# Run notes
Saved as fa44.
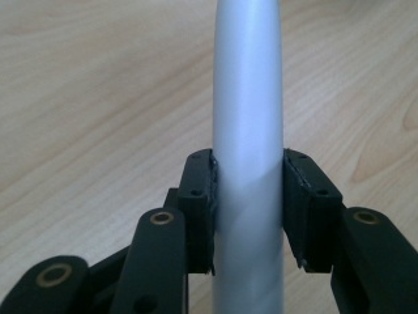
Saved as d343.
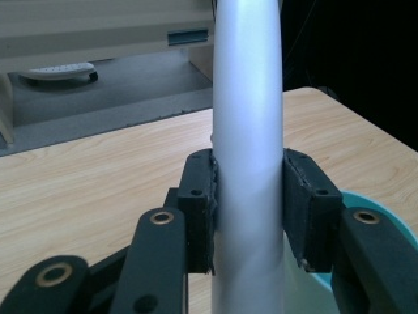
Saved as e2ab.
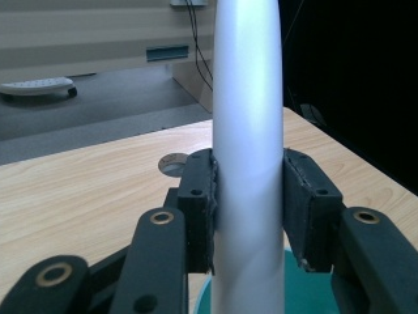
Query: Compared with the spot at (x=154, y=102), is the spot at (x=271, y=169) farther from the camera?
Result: no
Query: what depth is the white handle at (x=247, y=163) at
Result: around 3.5 inches
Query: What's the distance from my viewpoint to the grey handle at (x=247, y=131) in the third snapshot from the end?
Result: around 3.5 inches
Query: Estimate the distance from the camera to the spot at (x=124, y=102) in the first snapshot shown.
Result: around 7.6 inches
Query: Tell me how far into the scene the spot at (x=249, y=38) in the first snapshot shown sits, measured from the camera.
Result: around 3.6 inches
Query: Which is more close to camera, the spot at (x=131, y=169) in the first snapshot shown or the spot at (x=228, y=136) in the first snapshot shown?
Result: the spot at (x=228, y=136) in the first snapshot shown
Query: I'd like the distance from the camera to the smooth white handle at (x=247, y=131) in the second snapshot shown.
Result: around 3.5 inches
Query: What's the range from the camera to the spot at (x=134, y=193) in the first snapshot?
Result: around 6.8 inches
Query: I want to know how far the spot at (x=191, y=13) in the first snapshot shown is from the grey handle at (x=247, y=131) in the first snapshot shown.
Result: around 6.5 inches
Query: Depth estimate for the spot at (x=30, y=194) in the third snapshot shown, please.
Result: around 12.5 inches
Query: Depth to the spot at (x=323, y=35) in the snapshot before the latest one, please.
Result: around 51.5 inches
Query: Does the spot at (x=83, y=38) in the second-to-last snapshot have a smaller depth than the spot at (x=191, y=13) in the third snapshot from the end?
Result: no
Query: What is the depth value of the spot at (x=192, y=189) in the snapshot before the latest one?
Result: around 3.0 inches
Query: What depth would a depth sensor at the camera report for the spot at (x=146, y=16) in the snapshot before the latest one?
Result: around 50.9 inches
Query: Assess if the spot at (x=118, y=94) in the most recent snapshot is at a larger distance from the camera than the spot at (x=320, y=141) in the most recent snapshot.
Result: yes
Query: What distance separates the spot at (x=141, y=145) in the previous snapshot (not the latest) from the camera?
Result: around 15.9 inches
